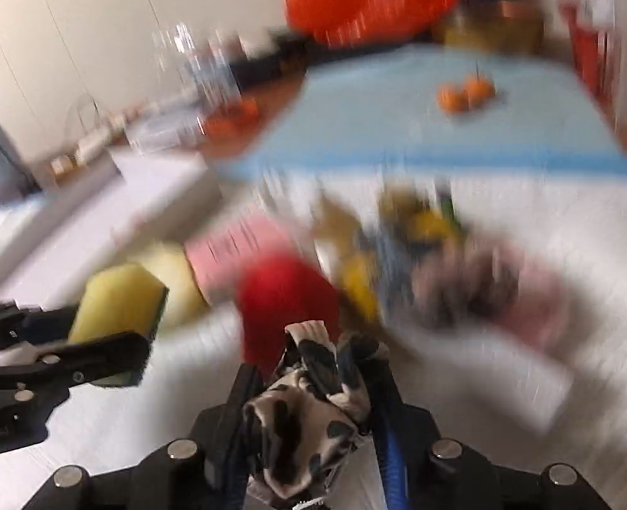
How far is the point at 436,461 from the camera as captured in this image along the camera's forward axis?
70mm

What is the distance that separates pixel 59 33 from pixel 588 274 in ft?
4.536

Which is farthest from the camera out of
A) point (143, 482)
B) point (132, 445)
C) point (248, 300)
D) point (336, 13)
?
point (336, 13)

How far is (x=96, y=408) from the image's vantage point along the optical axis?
0.222 metres

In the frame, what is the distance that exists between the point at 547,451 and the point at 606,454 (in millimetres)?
32

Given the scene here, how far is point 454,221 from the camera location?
199mm

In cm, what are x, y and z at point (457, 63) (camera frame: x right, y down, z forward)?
(19.3, -26.0, 46.1)

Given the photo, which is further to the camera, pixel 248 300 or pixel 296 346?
pixel 248 300

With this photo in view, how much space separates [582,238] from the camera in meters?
0.220

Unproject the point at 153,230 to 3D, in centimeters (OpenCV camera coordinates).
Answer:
(-13.8, -2.2, 31.8)

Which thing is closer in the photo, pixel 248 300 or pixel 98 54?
pixel 248 300

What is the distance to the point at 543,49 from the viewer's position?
0.443m

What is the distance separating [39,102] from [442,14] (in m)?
1.401

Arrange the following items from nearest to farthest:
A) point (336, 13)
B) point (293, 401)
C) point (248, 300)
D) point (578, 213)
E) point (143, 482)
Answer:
point (143, 482) < point (293, 401) < point (248, 300) < point (578, 213) < point (336, 13)

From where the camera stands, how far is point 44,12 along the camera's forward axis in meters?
0.844

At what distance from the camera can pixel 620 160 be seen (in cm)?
25.7

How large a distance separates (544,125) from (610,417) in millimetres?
304

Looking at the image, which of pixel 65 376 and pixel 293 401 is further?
pixel 65 376

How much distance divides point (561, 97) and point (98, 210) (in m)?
0.592

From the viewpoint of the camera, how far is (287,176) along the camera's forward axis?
14.59 inches

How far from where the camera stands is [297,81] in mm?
602

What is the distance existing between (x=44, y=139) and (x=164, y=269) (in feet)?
4.807

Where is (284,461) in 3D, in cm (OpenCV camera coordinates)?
(-0.7, 5.0, 8.7)
